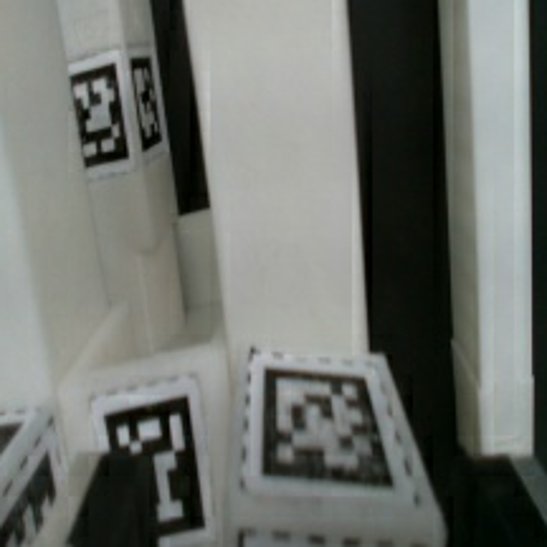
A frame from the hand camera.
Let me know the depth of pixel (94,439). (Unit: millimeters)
95mm.
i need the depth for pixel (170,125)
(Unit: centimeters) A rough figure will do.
19cm.
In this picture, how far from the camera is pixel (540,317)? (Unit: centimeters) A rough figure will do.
19cm.
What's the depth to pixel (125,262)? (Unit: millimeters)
160mm.
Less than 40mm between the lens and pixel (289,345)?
No.
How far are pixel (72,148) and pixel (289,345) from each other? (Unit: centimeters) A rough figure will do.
7cm.
